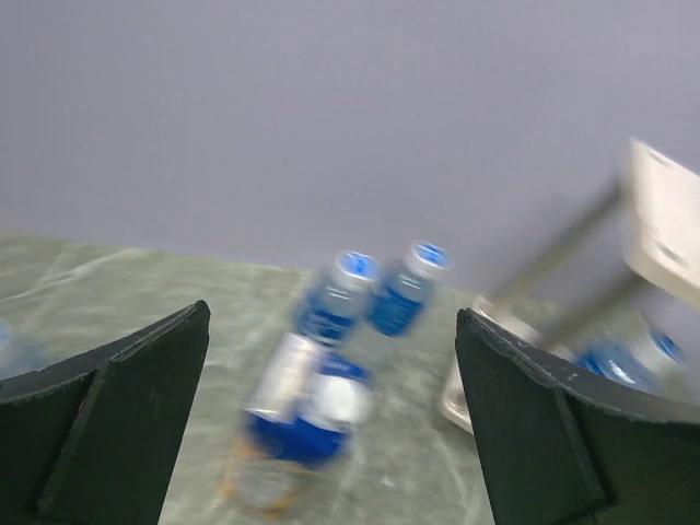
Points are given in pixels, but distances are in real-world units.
- the spot at [471, 457] → the spot at [24, 176] length: 61.9 cm
- deeper of the spot at [471, 457] and the spot at [268, 69]: the spot at [471, 457]
- closest between the spot at [174, 42] and the spot at [596, 118]: the spot at [174, 42]
- camera range to the spot at [346, 263]: 38.8 cm
- estimated 3D distance, the spot at [268, 69] to the spot at [596, 118]: 36.6 cm
- the spot at [346, 263] to the spot at [141, 302] straight line: 28.6 cm
